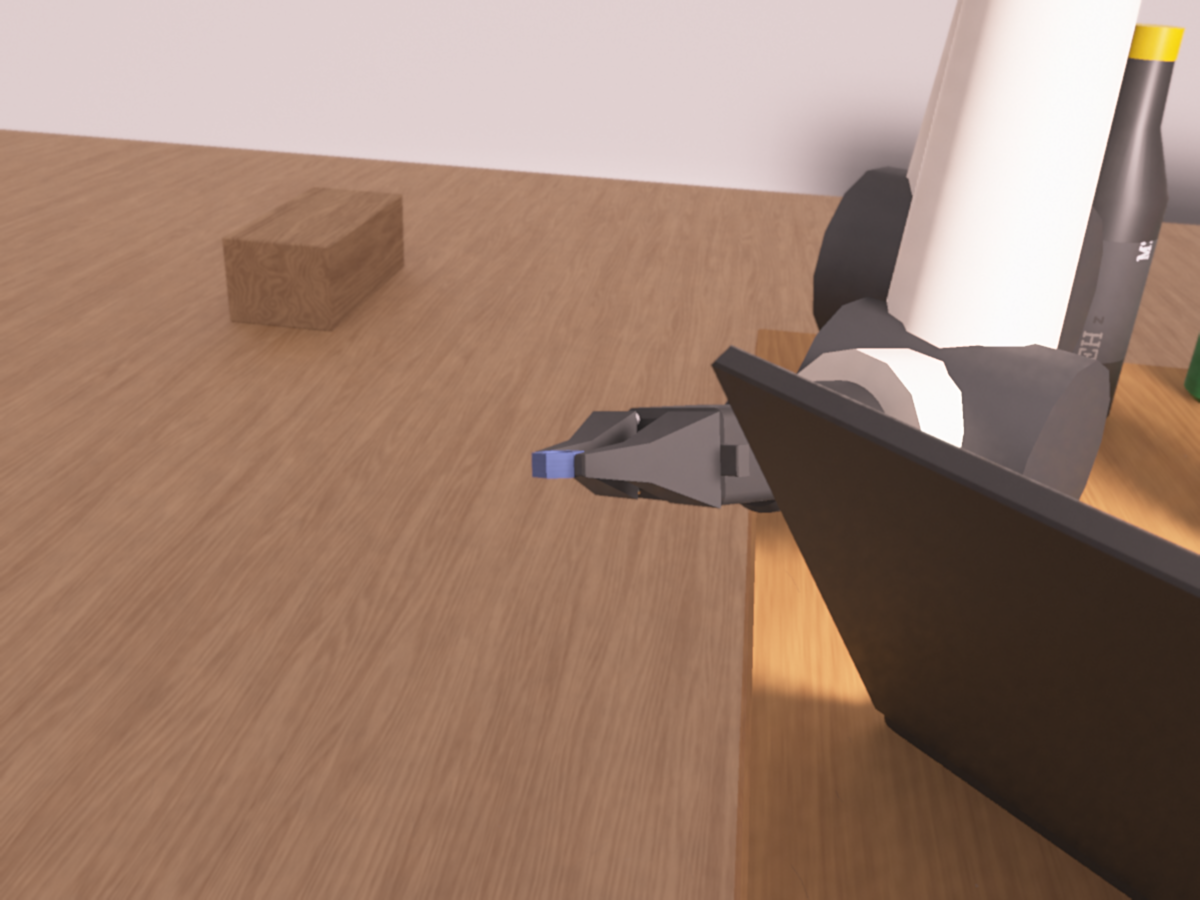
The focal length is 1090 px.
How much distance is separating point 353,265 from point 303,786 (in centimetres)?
197.2

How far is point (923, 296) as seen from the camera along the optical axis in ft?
1.624

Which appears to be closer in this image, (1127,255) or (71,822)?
(1127,255)

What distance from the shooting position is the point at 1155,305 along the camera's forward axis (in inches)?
144.78

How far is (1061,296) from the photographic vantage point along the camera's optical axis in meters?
0.493

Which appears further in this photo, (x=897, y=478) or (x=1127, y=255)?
(x=1127, y=255)

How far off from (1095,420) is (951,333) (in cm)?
8.2

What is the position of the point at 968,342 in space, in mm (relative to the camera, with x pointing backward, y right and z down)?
(-481, 162, -47)

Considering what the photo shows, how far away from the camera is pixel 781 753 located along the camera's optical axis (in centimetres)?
39.6

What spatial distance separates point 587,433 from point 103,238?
382.5cm

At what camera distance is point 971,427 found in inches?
18.02

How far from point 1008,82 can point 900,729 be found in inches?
11.46

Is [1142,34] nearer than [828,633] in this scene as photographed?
No

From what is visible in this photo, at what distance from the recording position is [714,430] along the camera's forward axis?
377mm

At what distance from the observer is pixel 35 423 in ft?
7.958

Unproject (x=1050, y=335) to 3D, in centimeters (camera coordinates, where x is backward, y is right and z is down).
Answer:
(-49.1, 20.2, -5.1)

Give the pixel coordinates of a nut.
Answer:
(553, 464)

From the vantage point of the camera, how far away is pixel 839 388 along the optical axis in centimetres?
45.0
